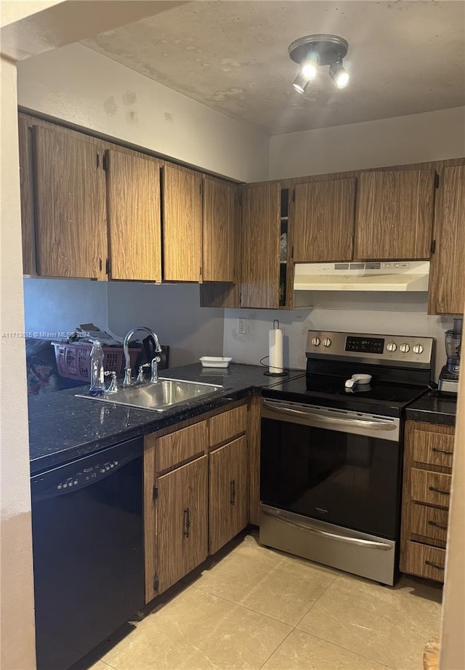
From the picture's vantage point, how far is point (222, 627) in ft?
7.13

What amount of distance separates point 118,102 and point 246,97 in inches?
29.8

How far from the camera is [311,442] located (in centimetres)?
261

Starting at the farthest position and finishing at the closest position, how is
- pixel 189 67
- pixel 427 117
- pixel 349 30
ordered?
1. pixel 427 117
2. pixel 189 67
3. pixel 349 30

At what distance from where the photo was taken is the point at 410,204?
2.64m

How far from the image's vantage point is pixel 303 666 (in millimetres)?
1955

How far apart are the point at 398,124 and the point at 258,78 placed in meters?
1.01

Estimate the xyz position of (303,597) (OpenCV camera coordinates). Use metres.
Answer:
(0.34, 1.25, 2.40)

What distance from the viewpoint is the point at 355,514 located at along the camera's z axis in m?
2.50

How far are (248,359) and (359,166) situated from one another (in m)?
1.45

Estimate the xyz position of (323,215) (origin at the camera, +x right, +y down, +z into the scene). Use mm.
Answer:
(526, -690, 2902)

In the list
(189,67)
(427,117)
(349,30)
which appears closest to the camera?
(349,30)

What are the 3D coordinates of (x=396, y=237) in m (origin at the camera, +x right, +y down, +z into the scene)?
(0.88, -0.52, 2.69)

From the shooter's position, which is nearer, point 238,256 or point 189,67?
point 189,67

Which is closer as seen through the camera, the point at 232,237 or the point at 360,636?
the point at 360,636

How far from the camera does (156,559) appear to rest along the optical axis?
2.20 m

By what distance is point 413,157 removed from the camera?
2.96 metres

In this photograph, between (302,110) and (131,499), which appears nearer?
(131,499)

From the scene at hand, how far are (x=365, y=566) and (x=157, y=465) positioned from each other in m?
1.19

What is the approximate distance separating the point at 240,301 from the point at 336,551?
1.55m

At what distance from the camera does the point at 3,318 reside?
4.47 ft

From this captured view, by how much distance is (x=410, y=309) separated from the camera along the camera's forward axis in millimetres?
2945

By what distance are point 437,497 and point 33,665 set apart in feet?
5.84
